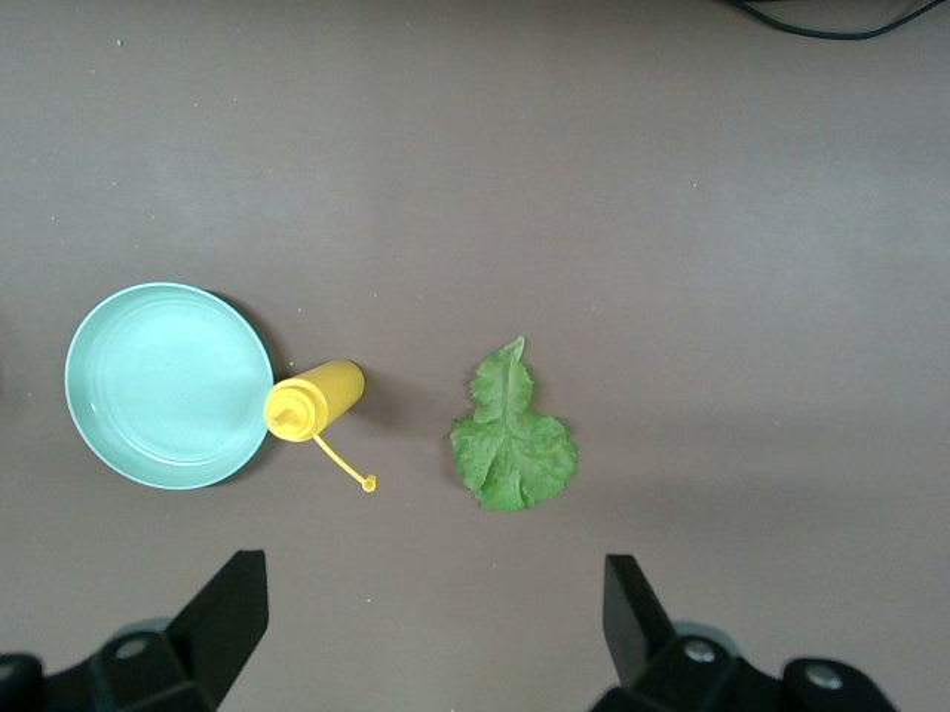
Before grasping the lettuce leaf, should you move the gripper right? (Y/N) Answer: Y.
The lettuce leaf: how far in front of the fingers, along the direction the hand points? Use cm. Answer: Around 38.4 centimetres.
